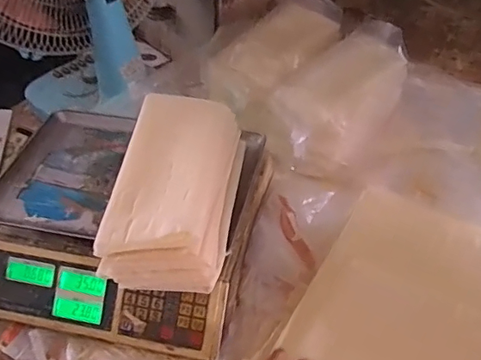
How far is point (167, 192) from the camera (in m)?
0.519
